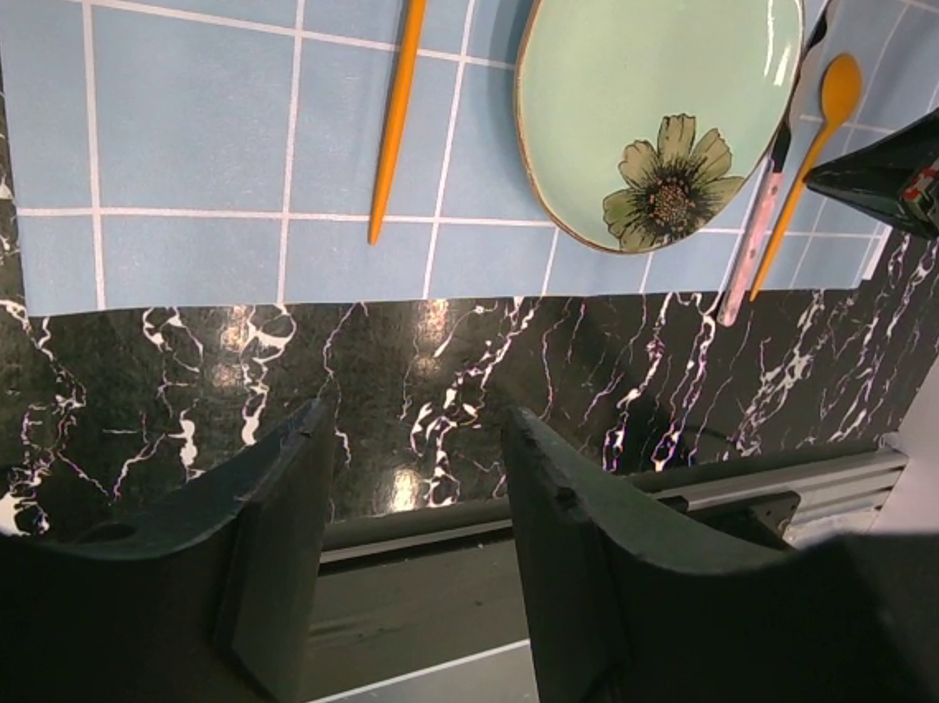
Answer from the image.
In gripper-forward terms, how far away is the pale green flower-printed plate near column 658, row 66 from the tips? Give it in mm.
265 millimeters

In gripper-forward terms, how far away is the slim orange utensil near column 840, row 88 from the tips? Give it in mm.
330 millimeters

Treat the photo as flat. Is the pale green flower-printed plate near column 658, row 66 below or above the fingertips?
above

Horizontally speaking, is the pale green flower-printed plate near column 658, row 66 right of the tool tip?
yep

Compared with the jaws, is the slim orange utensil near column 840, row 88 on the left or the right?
right

